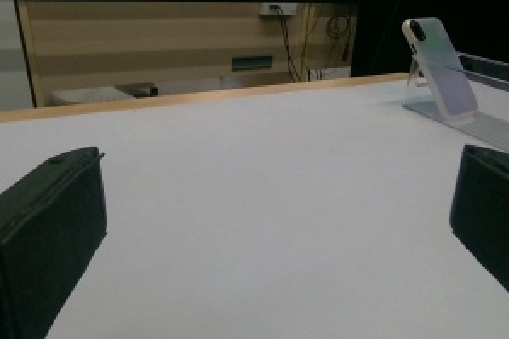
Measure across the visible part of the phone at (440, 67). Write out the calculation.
Physical span ≈ 15.0 cm
Opposite edges: (418, 19), (465, 120)
Apparent span = sqrt((465 - 418)^2 + (120 - 19)^2) = 111 px
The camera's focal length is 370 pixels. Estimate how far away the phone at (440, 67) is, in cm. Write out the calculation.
Distance = focal length * physical span / apparent span = 370 * 15.0 / 111 = 50.0 cm
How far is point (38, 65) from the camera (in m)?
1.32
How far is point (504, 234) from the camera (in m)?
0.08
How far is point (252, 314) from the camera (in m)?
0.20
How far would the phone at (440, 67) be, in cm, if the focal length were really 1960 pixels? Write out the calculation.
Distance = focal length * physical span / apparent span = 1960 * 15.0 / 111 = 264.9 cm
